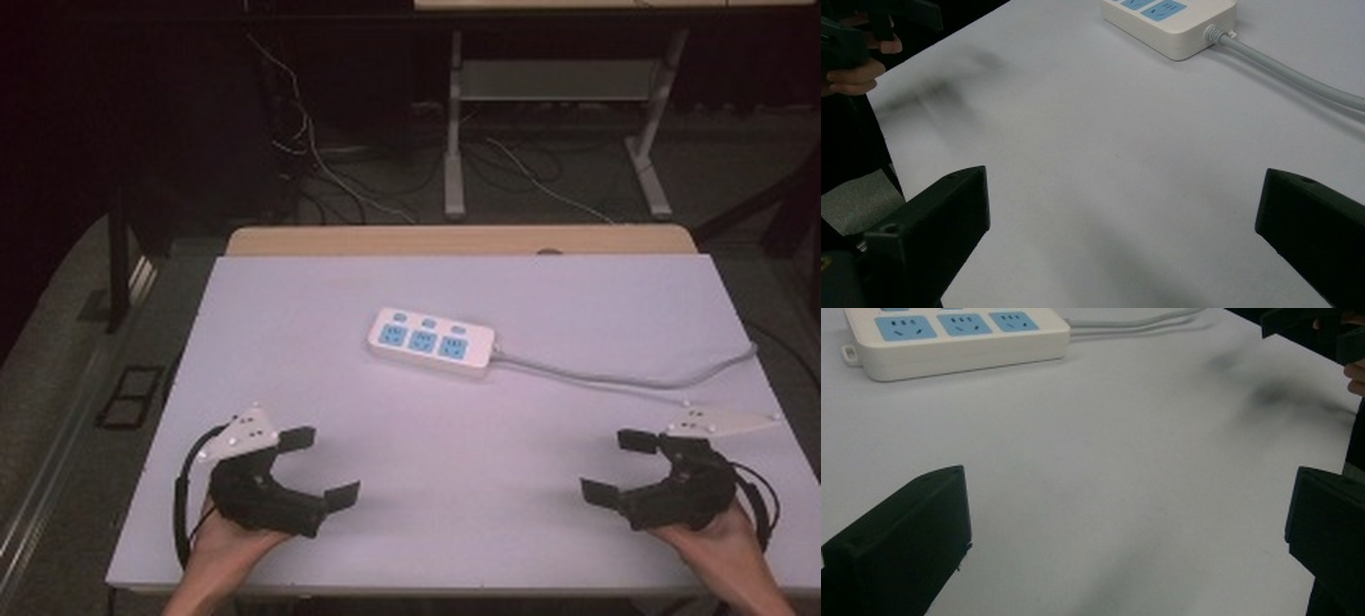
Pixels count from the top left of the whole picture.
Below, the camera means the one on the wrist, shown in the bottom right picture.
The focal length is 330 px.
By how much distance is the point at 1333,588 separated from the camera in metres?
0.072

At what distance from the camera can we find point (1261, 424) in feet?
1.059

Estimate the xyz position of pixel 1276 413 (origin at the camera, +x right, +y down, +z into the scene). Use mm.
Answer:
(195, -52, 345)

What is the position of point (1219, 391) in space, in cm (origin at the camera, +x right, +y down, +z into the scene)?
(13.3, -7.4, 34.4)

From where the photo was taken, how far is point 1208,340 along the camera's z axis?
430mm

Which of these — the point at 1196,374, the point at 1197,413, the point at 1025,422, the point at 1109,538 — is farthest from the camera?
the point at 1196,374

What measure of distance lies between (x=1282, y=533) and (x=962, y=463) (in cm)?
22.1

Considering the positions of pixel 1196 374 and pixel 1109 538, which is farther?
pixel 1196 374

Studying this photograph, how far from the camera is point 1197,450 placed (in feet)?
0.886

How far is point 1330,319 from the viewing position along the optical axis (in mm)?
311

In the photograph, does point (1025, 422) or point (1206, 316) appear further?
point (1206, 316)

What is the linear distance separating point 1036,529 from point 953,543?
108 millimetres

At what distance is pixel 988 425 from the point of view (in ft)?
0.757

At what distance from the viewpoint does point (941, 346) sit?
23.7cm

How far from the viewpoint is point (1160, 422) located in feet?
0.928

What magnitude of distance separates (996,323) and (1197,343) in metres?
0.263

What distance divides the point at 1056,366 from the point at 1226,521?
19.5cm
